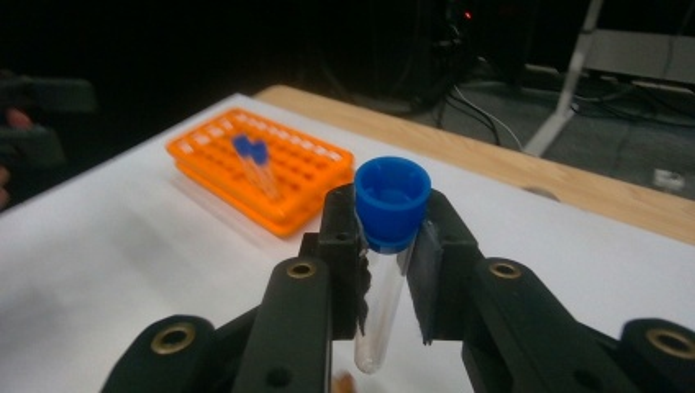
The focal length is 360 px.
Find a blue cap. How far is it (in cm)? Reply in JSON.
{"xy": [392, 180], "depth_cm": 8.7}
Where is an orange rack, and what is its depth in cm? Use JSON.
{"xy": [310, 162], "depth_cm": 41.0}
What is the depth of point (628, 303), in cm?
29.1
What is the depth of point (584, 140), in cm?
146.3
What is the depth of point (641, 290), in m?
0.298
